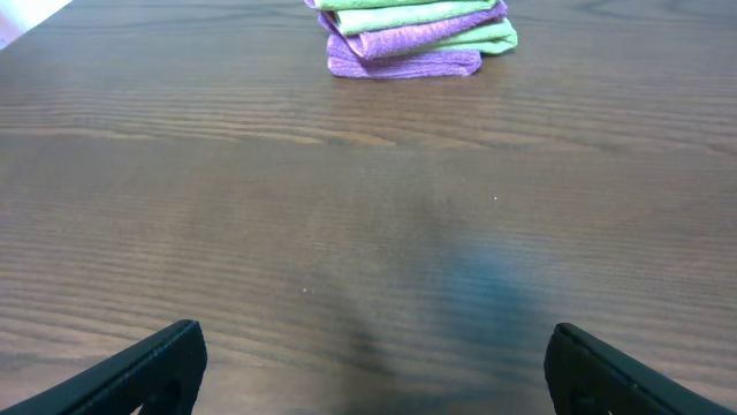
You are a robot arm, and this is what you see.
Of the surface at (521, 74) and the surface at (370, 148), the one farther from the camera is the surface at (521, 74).
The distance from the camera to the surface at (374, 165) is 29.7 centimeters.
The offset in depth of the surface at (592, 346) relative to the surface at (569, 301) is -13.7 centimeters.
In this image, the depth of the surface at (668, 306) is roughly 20.9 centimeters.
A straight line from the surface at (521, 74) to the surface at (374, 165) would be 18.2 centimeters long.
